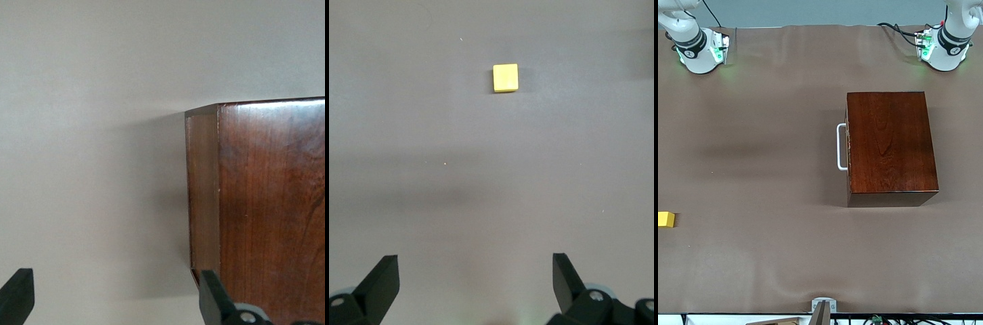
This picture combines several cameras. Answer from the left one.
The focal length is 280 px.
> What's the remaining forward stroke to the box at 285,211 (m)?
Around 0.222 m.
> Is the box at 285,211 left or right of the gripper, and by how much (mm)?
Right: 218 mm.
